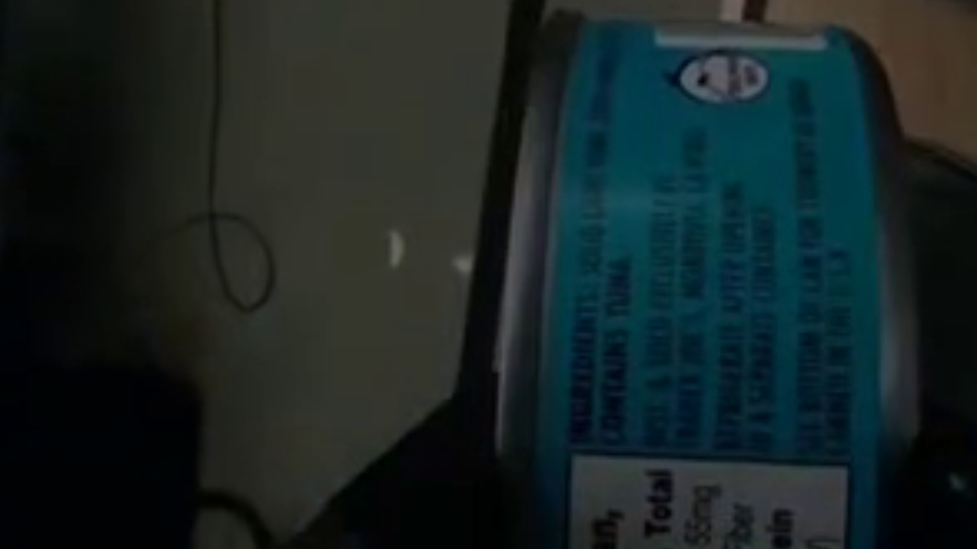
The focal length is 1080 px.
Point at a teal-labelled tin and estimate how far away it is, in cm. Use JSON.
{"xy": [696, 394], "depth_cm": 8.4}
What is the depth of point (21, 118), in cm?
261.6
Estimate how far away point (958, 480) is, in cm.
8.0
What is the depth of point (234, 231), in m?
2.064
